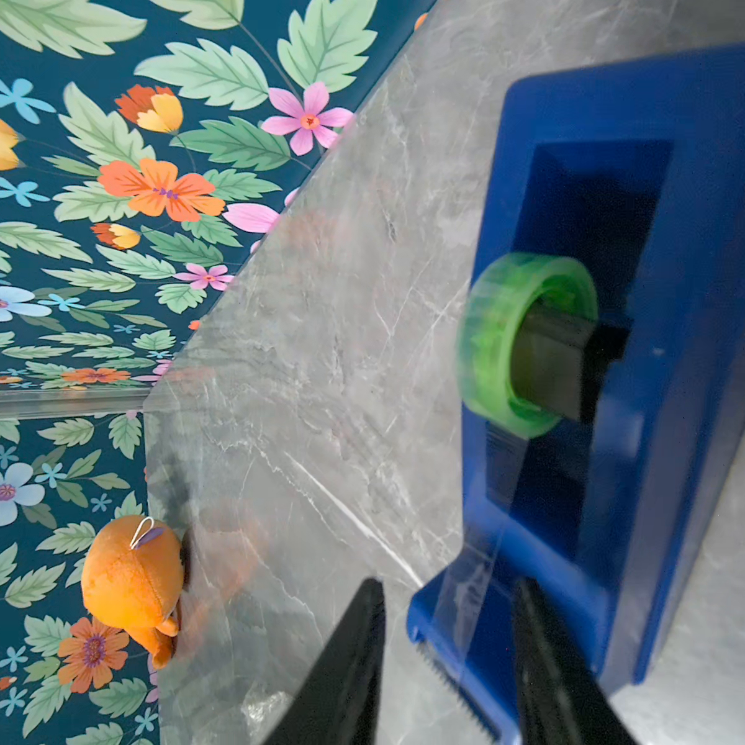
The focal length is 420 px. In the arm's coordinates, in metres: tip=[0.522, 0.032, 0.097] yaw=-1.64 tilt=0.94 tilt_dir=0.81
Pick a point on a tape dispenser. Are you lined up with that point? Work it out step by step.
Tape dispenser: at (723, 323)
Where the gripper would land if it went straight down: (514, 566)
Offset right in the picture ≈ 0.052 m
Offset up in the picture ≈ 0.057 m
Picture right, in the arm's axes = (cos(yaw), sin(yaw)) = (cos(-1.64), sin(-1.64)) = (-0.069, -0.998)
Picture up, in the arm's axes = (-sin(yaw), cos(yaw)) = (0.998, -0.069)
Move = offset right × picture right + offset up × picture up = 0.052 × (-0.069, -0.998) + 0.057 × (0.998, -0.069) = (0.053, -0.056) m
Target = tip + move = (0.522, 0.032) + (0.053, -0.056) = (0.575, -0.024) m
Length of the move = √(0.053² + (-0.056)²) = 0.077 m
Lined up (within 0.02 m)? 0.077 ≥ 0.02, so no
